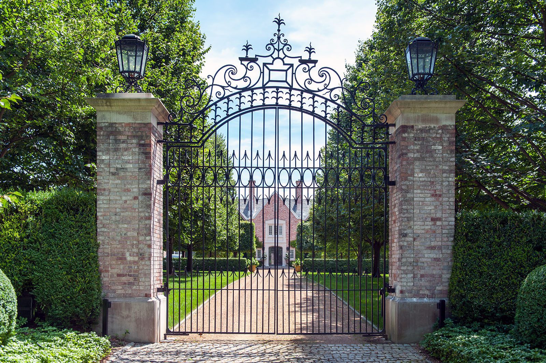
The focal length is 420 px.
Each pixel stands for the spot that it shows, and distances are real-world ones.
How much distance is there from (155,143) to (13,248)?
2823mm

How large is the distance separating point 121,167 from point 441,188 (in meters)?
5.39

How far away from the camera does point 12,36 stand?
9336 millimetres

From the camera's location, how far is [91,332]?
6.43 meters

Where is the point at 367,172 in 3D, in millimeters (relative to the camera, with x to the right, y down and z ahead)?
(2825, -267, 12555)

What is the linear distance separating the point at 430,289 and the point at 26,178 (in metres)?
10.7

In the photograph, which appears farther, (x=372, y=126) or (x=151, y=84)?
(x=151, y=84)

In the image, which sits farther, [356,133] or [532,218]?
[356,133]

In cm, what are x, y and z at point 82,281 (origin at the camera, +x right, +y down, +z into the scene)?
(-304, 159, 668)

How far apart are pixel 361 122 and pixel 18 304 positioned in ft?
21.4

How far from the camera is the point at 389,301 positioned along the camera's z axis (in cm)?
729

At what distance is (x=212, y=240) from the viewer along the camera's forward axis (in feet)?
75.1

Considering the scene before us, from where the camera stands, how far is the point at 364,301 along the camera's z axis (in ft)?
43.7

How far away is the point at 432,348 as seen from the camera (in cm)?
624

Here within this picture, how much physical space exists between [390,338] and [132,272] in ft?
14.8

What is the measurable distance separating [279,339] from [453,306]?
2.97 m

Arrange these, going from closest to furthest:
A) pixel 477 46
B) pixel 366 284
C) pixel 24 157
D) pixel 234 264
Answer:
pixel 366 284
pixel 477 46
pixel 24 157
pixel 234 264

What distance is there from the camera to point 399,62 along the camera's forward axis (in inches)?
384

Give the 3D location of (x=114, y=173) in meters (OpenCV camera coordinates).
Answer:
(-2.65, -0.14, 7.00)

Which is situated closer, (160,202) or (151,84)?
(160,202)

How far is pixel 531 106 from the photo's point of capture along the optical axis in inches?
356

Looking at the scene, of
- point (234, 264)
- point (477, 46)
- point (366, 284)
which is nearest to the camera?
point (366, 284)

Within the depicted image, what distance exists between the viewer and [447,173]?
7.08 m
